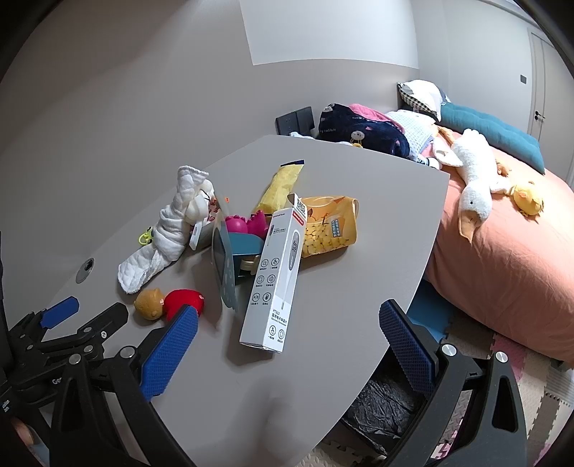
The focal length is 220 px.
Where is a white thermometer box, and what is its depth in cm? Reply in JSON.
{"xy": [264, 329], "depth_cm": 15.7}
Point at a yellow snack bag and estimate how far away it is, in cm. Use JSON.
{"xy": [332, 216], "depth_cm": 23.0}
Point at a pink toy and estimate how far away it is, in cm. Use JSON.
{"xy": [236, 224], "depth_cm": 24.7}
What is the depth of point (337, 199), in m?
0.252
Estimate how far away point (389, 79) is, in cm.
109.3
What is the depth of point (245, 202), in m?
0.344
